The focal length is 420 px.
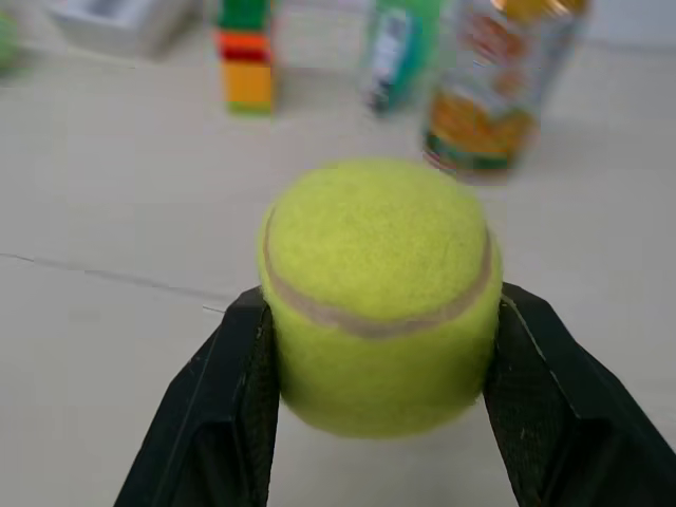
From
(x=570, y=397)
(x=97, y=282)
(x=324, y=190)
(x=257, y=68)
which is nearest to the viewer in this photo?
(x=570, y=397)

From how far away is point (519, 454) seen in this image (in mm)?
71

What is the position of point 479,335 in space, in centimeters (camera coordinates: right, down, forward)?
(2.6, 1.5, 7.5)

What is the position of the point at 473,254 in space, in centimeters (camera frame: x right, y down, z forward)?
(2.5, 0.0, 7.5)

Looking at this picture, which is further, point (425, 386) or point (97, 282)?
point (97, 282)

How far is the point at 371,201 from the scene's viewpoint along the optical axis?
0.080m

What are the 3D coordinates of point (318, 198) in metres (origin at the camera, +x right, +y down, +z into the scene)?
(-0.003, -0.011, 0.082)

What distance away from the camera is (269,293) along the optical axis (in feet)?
0.258

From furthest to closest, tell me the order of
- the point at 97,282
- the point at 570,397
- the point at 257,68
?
the point at 257,68, the point at 97,282, the point at 570,397

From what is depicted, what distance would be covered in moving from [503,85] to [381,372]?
0.649 ft

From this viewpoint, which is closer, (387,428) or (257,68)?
(387,428)

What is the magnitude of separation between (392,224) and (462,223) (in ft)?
0.044

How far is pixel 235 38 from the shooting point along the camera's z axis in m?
0.260

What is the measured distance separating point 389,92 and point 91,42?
24.1cm

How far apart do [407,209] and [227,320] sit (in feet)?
0.126

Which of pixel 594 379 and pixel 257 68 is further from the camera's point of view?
pixel 257 68

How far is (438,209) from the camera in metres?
0.078

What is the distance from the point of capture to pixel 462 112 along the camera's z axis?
0.242 m

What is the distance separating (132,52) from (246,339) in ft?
1.161

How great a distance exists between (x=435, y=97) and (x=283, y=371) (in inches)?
8.79

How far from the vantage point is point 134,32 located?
32.8 centimetres

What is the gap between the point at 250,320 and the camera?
0.074 metres

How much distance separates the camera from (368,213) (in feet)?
0.254
